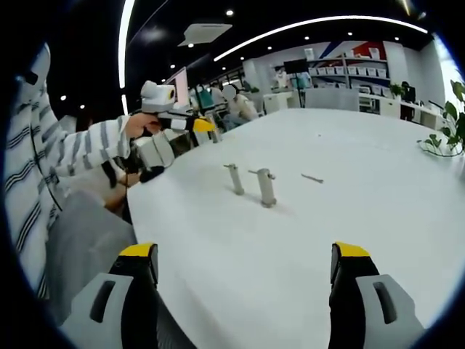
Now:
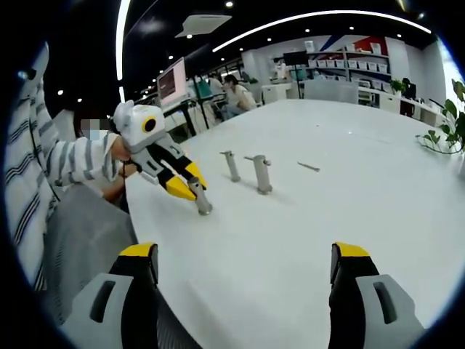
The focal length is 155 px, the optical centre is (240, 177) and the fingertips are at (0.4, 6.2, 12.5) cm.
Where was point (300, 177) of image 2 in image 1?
[303, 189]
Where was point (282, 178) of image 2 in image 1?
[286, 190]
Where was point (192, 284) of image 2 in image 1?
[194, 293]
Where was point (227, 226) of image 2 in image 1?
[230, 238]
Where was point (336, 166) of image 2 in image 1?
[338, 176]
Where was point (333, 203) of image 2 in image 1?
[337, 214]
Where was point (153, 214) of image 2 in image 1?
[156, 222]
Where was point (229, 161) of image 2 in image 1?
[233, 174]
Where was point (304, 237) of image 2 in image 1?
[307, 249]
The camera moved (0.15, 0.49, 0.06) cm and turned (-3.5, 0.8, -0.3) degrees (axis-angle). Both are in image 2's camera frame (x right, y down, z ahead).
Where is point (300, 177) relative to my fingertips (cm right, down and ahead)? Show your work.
Same point in image 1: (303, 189)
Lens distortion: small
Corrected for the turn = (303, 189) rotated by (3.5, -0.8, 0.3) degrees = (300, 180)
Shift in y = 180 - 177 = 3 px, too small to triangulate
Depth ≈ 26.7 cm
Right of the camera ≈ 10.9 cm
Down from the camera ≈ 0.0 cm
From the fingertips = (right, down, depth) - fingertips = (10.9, 0.0, 26.7) - (0.4, 6.2, 12.5) = (10.5, -6.2, 14.2) cm
Would closing now pinch that exact spot? no
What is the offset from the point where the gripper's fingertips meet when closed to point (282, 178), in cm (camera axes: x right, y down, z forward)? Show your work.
Same point in image 1: (286, 190)
Lens distortion: small
Corrected for the turn = (286, 190) rotated by (3.5, -0.8, 0.3) degrees = (283, 181)
Shift in y = 181 - 178 = 3 px, too small to triangulate
Depth ≈ 27.8 cm
Right of the camera ≈ 7.9 cm
Down from the camera ≈ 0.1 cm
From the fingertips = (right, down, depth) - fingertips = (7.9, 0.1, 27.8) - (0.4, 6.2, 12.5) = (7.5, -6.1, 15.3) cm
Would closing now pinch that exact spot? no
